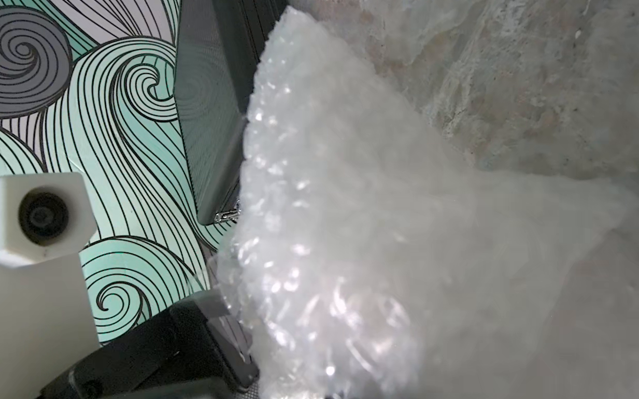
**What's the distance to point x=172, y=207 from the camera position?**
23 inches

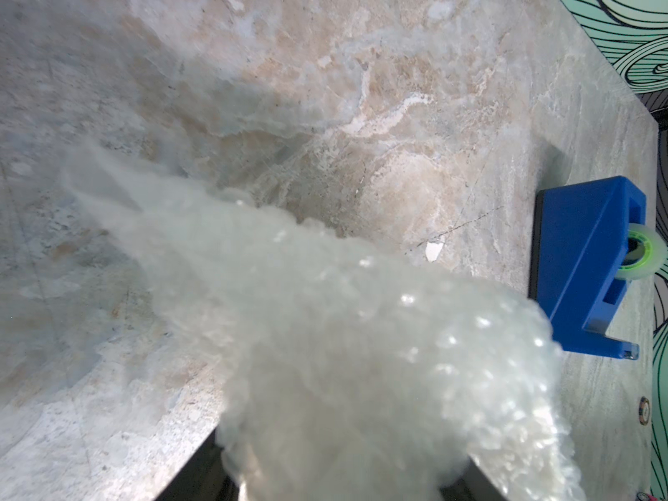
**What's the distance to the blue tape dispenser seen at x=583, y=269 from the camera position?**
10 inches

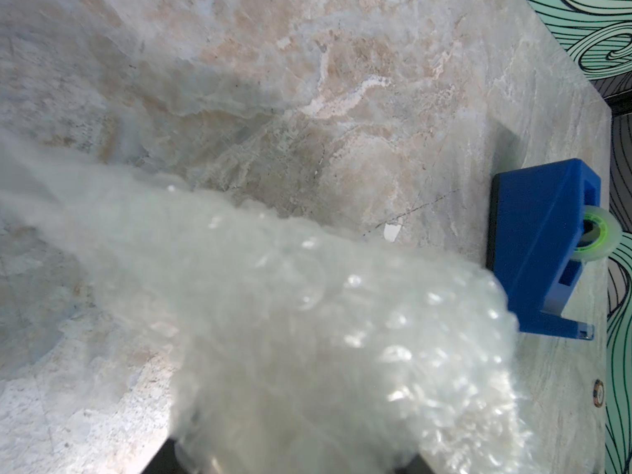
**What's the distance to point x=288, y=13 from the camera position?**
7 inches

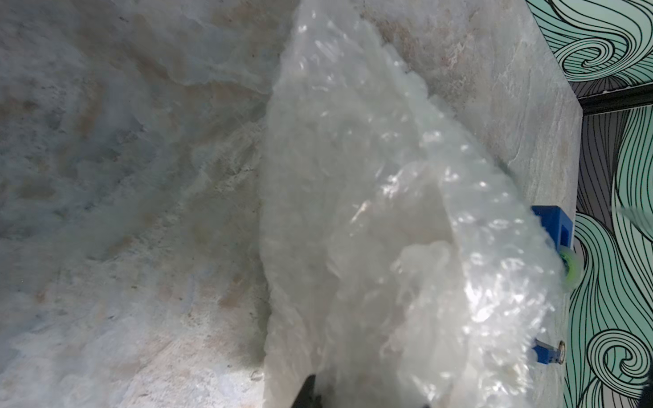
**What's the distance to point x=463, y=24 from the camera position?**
11 inches

